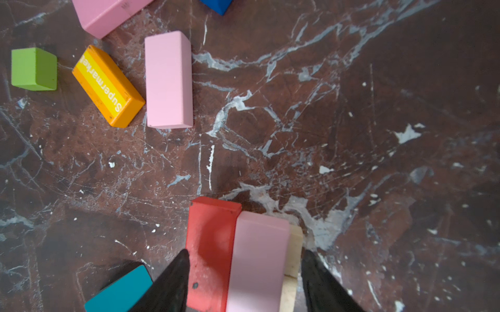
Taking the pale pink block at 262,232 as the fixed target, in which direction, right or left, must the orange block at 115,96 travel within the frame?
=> right
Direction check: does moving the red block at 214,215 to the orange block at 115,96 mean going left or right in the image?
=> left
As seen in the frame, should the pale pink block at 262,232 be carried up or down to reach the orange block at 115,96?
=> up
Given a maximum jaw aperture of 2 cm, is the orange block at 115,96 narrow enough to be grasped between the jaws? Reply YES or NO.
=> NO
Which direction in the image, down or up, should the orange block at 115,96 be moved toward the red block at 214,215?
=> down
